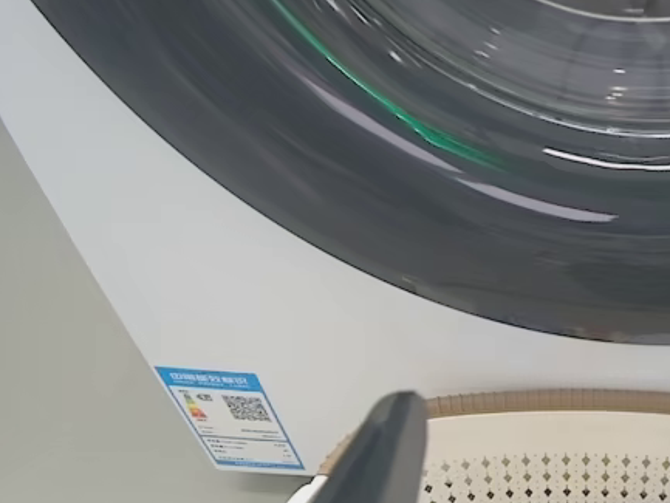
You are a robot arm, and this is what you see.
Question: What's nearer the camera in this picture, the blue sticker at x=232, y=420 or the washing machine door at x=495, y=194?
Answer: the washing machine door

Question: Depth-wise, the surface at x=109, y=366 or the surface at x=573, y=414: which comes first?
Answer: the surface at x=573, y=414

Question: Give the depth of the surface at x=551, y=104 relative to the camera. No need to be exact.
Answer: 12 inches

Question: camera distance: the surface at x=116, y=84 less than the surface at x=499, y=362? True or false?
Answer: true

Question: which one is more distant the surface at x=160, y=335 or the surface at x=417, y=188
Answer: the surface at x=160, y=335

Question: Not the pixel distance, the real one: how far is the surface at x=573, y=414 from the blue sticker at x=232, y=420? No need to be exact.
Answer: 9 inches

